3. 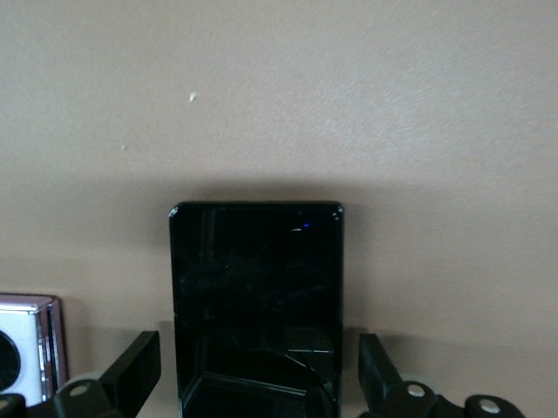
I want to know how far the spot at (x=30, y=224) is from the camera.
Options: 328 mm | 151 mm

151 mm

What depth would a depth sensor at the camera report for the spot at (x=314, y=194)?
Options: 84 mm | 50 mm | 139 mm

139 mm

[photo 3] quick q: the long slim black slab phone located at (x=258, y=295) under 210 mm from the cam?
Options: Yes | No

Yes

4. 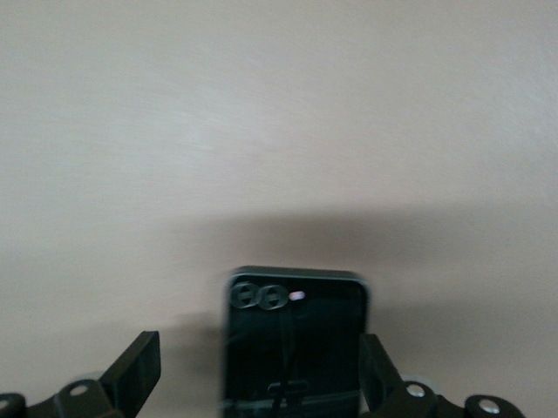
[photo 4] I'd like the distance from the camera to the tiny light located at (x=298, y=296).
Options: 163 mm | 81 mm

163 mm

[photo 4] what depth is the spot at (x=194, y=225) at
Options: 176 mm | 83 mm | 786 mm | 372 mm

176 mm

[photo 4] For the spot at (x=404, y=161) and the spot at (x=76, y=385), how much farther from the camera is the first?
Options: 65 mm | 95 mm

65 mm

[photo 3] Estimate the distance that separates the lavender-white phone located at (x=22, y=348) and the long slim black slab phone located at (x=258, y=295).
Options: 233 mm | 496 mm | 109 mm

109 mm

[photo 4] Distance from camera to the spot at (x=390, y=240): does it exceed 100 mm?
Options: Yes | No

Yes

